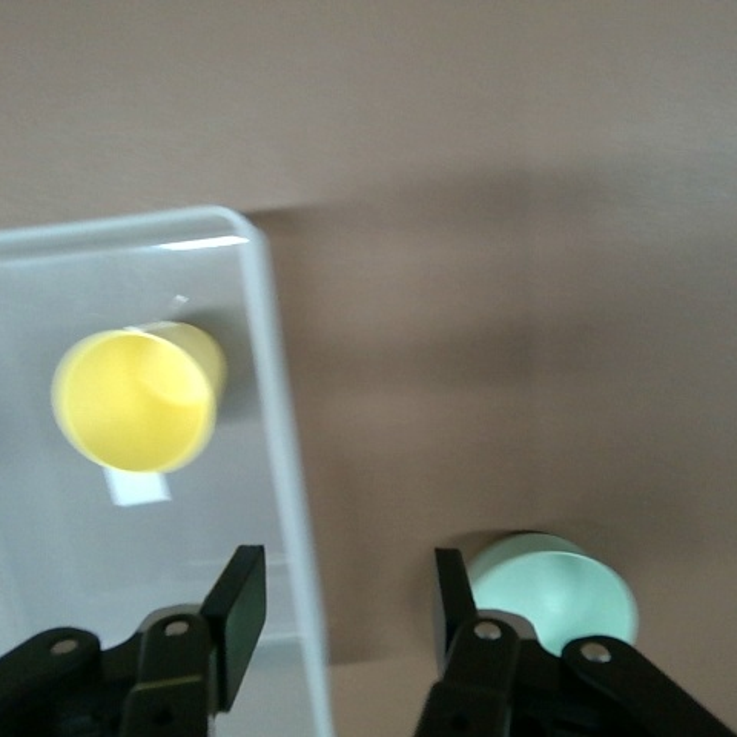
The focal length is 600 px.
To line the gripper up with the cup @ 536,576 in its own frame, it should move 12.0 centimeters to the right and 10.9 centimeters down.
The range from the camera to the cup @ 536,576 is 43.5 centimeters.
